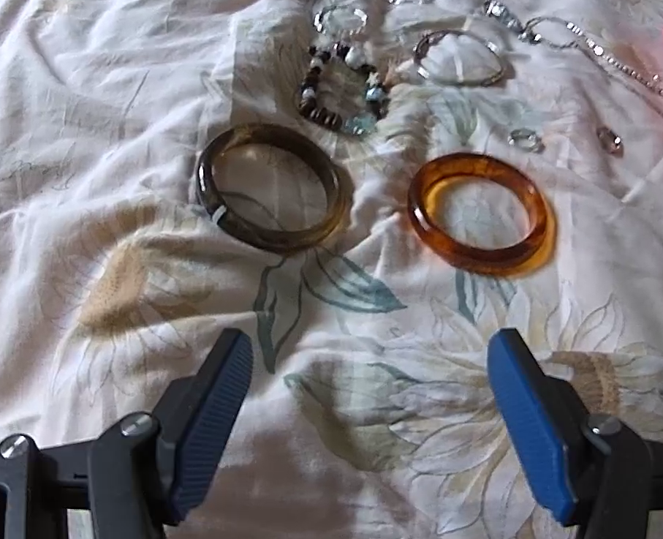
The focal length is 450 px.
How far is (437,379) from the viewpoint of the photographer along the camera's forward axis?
16.5 centimetres

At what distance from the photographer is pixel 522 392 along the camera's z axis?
3.57 inches

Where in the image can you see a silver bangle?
(460, 58)

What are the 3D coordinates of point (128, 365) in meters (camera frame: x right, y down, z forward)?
(-0.074, 0.036, 0.150)

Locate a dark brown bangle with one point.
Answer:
(270,197)

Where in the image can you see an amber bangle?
(482, 213)

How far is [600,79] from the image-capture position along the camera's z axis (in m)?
0.28

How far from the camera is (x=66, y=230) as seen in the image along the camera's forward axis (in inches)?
7.89

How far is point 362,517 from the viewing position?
0.14m

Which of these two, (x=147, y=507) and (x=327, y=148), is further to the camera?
(x=327, y=148)

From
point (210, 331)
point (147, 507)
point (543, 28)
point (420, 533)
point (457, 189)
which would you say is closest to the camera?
point (147, 507)

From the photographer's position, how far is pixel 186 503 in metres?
0.07

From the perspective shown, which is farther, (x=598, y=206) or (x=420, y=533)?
(x=598, y=206)

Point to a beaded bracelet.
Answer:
(341, 92)

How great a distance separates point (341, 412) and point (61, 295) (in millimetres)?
142

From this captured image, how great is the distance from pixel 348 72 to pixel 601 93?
0.619 ft

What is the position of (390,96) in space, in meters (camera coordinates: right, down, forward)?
(0.037, -0.109, 0.269)

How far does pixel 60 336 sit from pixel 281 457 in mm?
120

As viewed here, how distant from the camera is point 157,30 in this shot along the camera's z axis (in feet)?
0.94

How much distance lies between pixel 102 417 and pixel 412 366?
11.7 cm

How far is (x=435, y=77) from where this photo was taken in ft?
0.91

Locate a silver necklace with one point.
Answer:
[604, 58]
